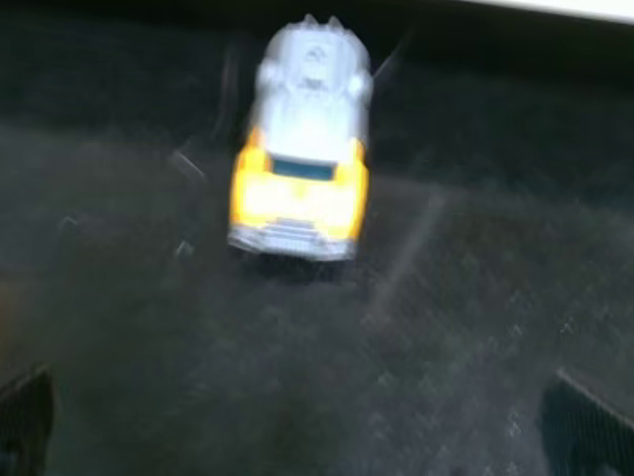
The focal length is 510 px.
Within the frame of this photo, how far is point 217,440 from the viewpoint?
212mm

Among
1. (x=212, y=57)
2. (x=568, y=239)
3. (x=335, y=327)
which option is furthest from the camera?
(x=212, y=57)

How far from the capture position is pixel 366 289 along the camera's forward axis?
10.31 inches

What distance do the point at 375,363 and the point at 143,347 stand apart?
0.356ft

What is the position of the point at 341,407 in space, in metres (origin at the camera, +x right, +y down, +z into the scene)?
(0.010, 0.076, 0.229)

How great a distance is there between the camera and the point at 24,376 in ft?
0.285

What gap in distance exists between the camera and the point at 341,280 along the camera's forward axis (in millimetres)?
262

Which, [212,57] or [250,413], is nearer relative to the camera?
[250,413]

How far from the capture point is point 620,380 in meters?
0.257

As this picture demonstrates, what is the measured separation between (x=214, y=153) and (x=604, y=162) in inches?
9.49

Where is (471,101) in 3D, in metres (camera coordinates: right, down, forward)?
(0.100, -0.089, 0.345)

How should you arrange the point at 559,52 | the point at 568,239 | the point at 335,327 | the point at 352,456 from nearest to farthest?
the point at 352,456
the point at 335,327
the point at 568,239
the point at 559,52

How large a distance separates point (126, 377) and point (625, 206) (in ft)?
0.965

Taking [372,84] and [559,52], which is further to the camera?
[559,52]

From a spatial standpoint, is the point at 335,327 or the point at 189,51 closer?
the point at 335,327

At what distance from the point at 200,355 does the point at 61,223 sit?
0.103 m

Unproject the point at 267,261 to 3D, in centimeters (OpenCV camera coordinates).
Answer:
(-2.6, 1.2, 26.2)

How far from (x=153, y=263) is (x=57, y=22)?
0.203 metres

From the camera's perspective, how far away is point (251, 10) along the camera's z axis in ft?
1.193

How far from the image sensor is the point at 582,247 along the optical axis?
296 millimetres

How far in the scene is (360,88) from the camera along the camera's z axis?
244mm

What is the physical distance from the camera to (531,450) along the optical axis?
23.3 centimetres

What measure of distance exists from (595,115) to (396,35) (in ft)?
0.468
